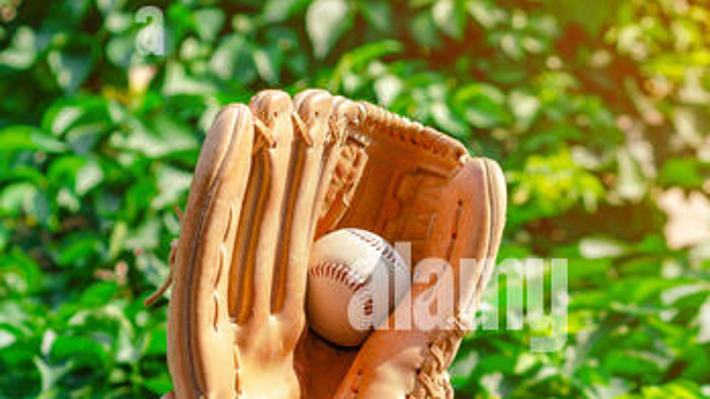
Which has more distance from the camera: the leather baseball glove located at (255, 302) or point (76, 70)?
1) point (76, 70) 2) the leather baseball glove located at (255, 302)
1
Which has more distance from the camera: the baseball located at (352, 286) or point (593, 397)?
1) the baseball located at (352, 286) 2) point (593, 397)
2
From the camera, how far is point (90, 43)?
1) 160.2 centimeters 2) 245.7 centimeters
1
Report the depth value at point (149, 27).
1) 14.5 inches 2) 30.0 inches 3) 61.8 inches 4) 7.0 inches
3
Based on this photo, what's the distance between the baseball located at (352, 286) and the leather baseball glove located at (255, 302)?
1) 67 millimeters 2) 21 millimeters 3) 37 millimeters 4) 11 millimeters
1
